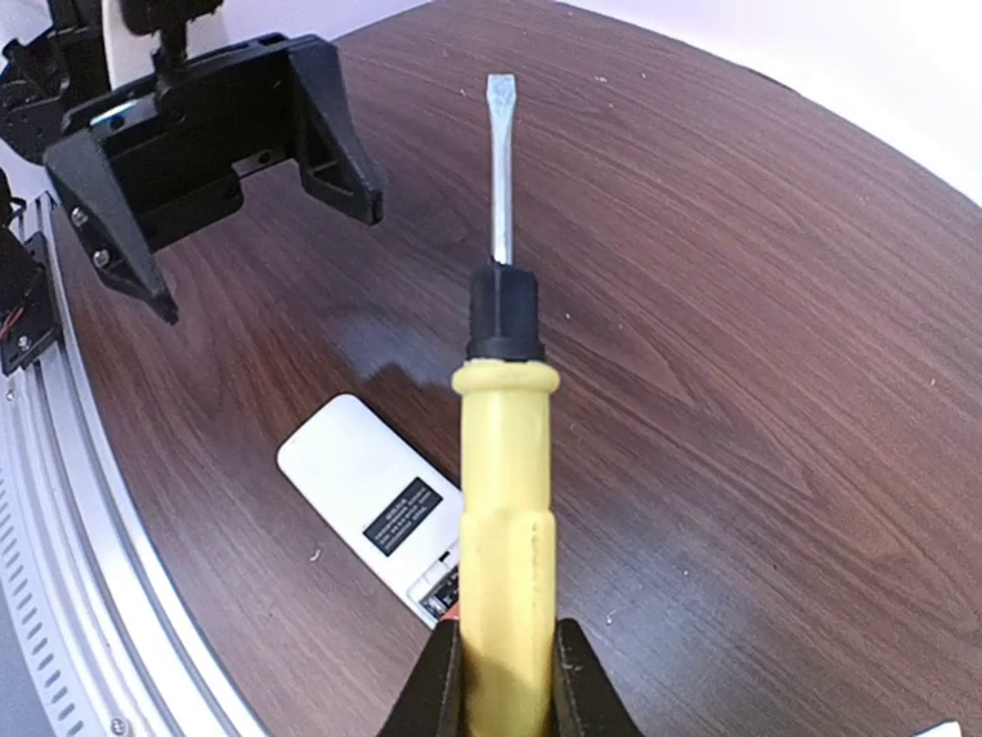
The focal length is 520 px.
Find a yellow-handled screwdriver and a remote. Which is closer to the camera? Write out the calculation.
Yellow-handled screwdriver: pixel (507, 492), depth ≈ 8.2 cm
Remote: pixel (361, 484), depth ≈ 23.2 cm
Depths: 8.2 < 23.2
Closer to the camera: yellow-handled screwdriver
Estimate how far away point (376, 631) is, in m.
0.211
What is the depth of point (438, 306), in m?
0.309
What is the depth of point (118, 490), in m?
0.251
